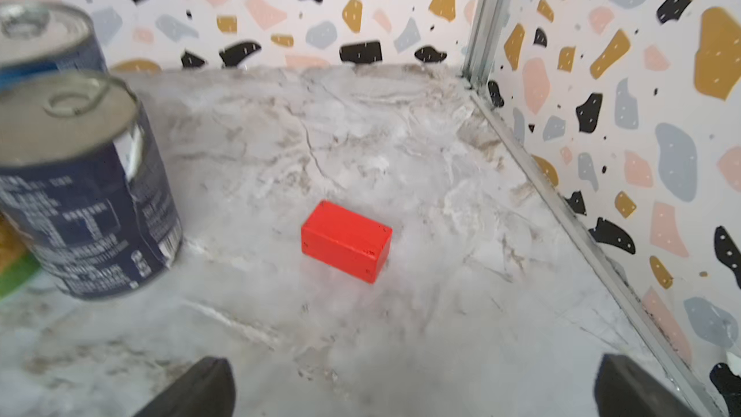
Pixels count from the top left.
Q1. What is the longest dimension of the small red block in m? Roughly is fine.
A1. 0.06

